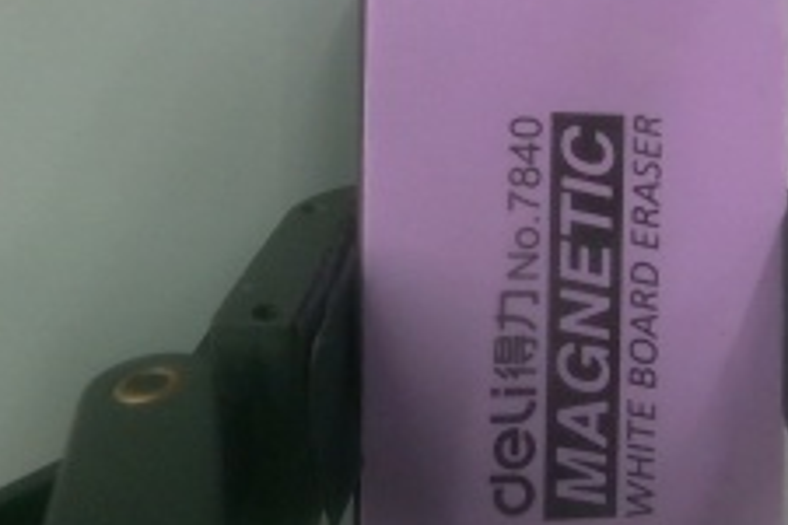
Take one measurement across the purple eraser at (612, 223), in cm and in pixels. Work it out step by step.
True size ≈ 4.4 cm
Endpoints: (362, 223), (779, 223)
Apparent size = 779 - 362 = 417 px
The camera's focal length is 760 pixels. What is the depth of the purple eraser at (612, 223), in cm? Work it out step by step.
Depth = focal length * true size / apparent size = 760 * 4.4 / 417 = 8.0 cm
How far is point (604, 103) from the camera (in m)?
0.080
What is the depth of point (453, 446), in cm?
7.8
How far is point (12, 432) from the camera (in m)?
0.104
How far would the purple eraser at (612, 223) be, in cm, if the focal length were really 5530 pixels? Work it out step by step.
Depth = focal length * true size / apparent size = 5530 * 4.4 / 417 = 58.4 cm
